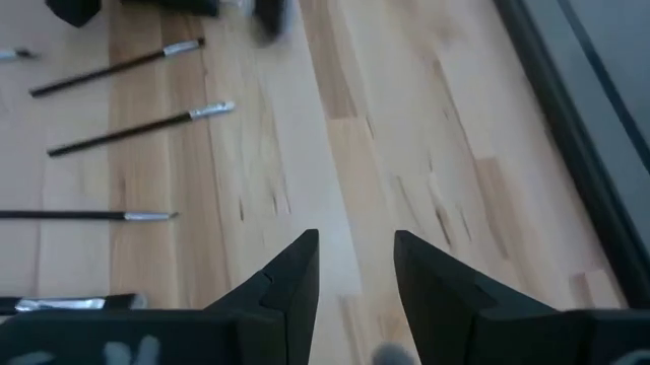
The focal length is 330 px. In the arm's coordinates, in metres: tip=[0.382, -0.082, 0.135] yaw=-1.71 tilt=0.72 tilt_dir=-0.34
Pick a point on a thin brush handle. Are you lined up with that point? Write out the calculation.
Thin brush handle: pixel (181, 118)
Where the gripper would land if lowered vertically: (307, 273)
Error right in the picture ≈ -0.106 m
Error up in the picture ≈ 0.120 m
Picture right, in the arm's axes = (cos(yaw), sin(yaw)) = (cos(-1.71), sin(-1.71)) = (-0.139, -0.990)
Picture up, in the arm's axes = (-sin(yaw), cos(yaw)) = (0.990, -0.139)
Move = error right × picture right + error up × picture up = -0.106 × (-0.139, -0.990) + 0.120 × (0.990, -0.139) = (0.134, 0.088) m
Target = tip + move = (0.382, -0.082) + (0.134, 0.088) = (0.516, 0.006) m
Distance to move = √(0.134² + 0.088²) = 0.160 m
Lined up (within 0.02 m)? 0.160 ≥ 0.02, so no
